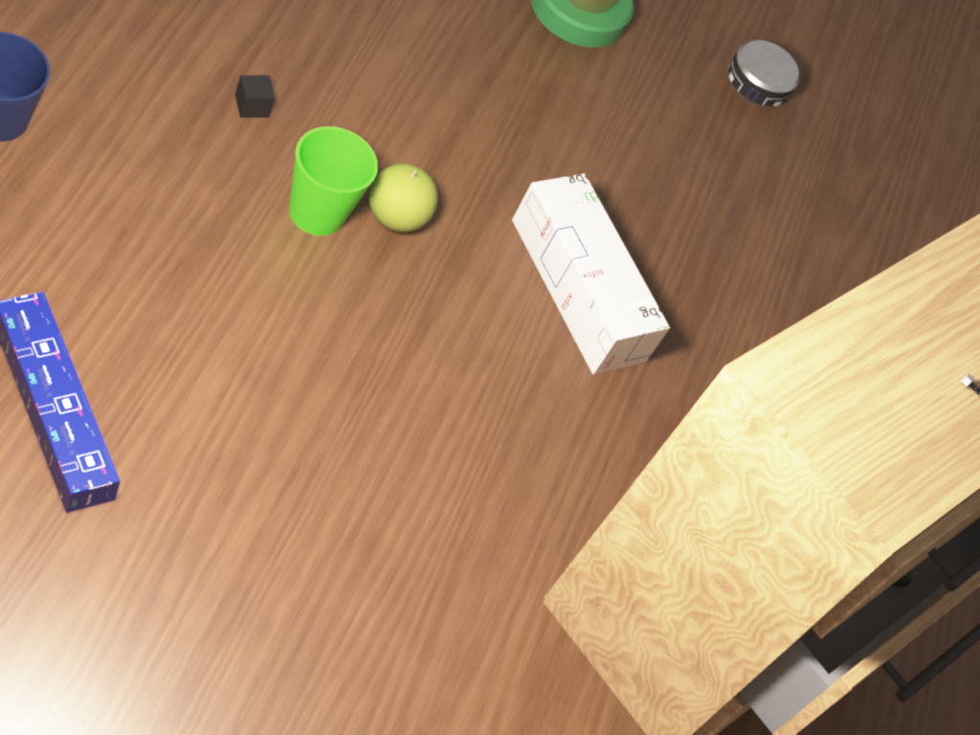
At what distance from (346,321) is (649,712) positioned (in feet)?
1.627

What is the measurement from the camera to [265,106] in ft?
6.004

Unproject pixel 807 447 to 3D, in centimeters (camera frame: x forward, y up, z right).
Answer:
(128.4, -6.0, 23.9)

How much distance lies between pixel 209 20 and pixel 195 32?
0.083ft

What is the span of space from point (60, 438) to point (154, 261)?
0.827 ft

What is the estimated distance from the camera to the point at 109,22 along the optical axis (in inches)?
72.84

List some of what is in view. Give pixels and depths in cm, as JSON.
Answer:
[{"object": "cube", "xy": [255, 96], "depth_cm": 181.5}, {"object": "box", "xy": [56, 403], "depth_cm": 153.6}]

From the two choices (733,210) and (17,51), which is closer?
(17,51)

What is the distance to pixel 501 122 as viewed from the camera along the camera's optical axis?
1954mm

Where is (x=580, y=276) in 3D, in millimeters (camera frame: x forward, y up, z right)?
(1778, 95, 94)

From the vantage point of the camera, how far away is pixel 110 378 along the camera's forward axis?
5.287 ft

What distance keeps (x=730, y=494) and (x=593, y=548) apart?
209 mm

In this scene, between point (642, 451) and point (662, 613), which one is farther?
point (642, 451)

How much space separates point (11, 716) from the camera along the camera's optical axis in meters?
1.409

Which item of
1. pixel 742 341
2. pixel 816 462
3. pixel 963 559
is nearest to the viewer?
pixel 816 462

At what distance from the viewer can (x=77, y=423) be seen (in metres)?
1.532

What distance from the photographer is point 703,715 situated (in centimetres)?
150.4

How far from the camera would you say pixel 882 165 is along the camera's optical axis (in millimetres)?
2120
